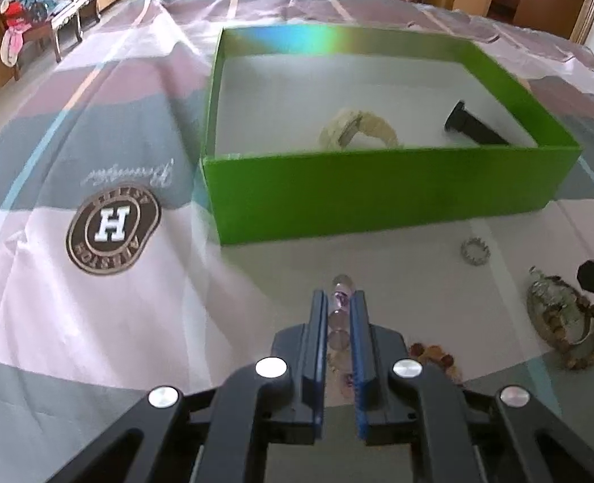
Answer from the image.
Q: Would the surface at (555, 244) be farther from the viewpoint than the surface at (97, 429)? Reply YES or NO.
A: YES
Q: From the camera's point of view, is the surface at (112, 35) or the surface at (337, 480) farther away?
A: surface at (112, 35)
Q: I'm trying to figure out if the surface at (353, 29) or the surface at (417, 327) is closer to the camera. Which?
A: surface at (417, 327)
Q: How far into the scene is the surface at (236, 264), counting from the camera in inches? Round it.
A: 9
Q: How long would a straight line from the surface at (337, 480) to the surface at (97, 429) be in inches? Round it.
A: 5
